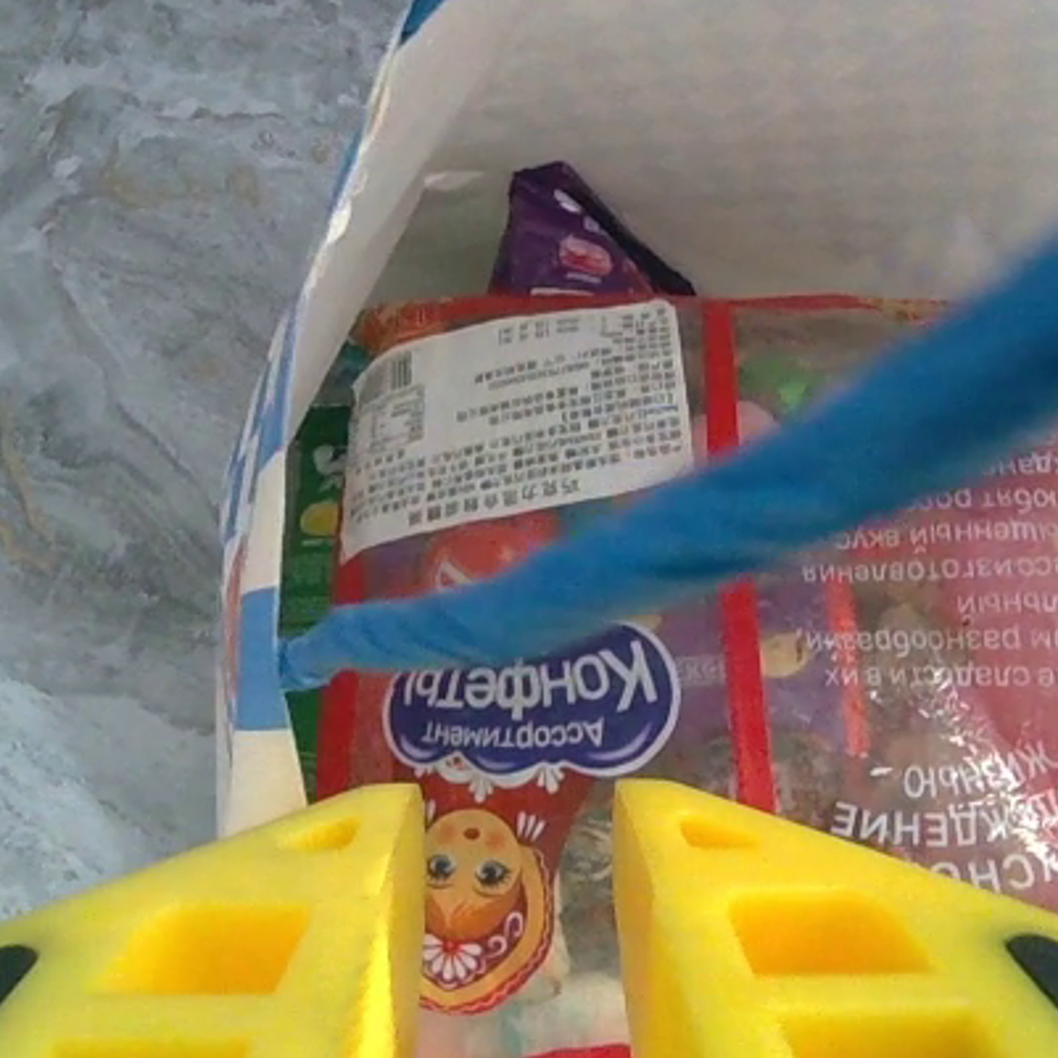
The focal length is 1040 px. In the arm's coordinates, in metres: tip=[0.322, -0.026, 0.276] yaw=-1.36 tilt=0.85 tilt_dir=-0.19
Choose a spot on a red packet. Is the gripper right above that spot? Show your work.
Red packet: at (908, 740)
Where the gripper would land: (175, 798)
Offset right in the image ~ 0.121 m
Offset up in the image ~ 0.013 m
Image right, in the arm's axes = (cos(yaw), sin(yaw)) = (cos(-1.36), sin(-1.36)) = (0.209, -0.978)
Image up, in the arm's axes = (-sin(yaw), cos(yaw)) = (0.978, 0.209)
Move = offset right * image right + offset up * image up = 0.121 * (0.209, -0.978) + 0.013 * (0.978, 0.209) = (0.038, -0.116) m
Target = tip + move = (0.322, -0.026) + (0.038, -0.116) = (0.360, -0.142) m
Distance to move = sqrt(0.038**2 + (-0.116)**2) = 0.122 m
Lined up (within 0.02 m)? 0.122 >= 0.02, so no
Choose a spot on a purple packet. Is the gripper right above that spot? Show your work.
Purple packet: at (565, 236)
Where the gripper would land: (175, 798)
Offset right in the image ~ 0.097 m
Offset up in the image ~ 0.173 m
Image right, in the arm's axes = (cos(yaw), sin(yaw)) = (cos(-1.36), sin(-1.36)) = (0.209, -0.978)
Image up, in the arm's axes = (-sin(yaw), cos(yaw)) = (0.978, 0.209)
Move = offset right * image right + offset up * image up = 0.097 * (0.209, -0.978) + 0.173 * (0.978, 0.209) = (0.189, -0.059) m
Target = tip + move = (0.322, -0.026) + (0.189, -0.059) = (0.511, -0.085) m
Distance to move = sqrt(0.189**2 + (-0.059)**2) = 0.198 m
Lined up (within 0.02 m)? 0.198 >= 0.02, so no
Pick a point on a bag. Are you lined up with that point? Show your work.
Bag: at (885, 51)
Where the gripper would land: (175, 798)
Offset right in the image ~ 0.129 m
Offset up in the image ~ 0.175 m
Image right, in the arm's axes = (cos(yaw), sin(yaw)) = (cos(-1.36), sin(-1.36)) = (0.209, -0.978)
Image up, in the arm's axes = (-sin(yaw), cos(yaw)) = (0.978, 0.209)
Move = offset right * image right + offset up * image up = 0.129 * (0.209, -0.978) + 0.175 * (0.978, 0.209) = (0.198, -0.090) m
Target = tip + move = (0.322, -0.026) + (0.198, -0.090) = (0.520, -0.116) m
Distance to move = sqrt(0.198**2 + (-0.090)**2) = 0.217 m
Lined up (within 0.02 m)? 0.217 >= 0.02, so no
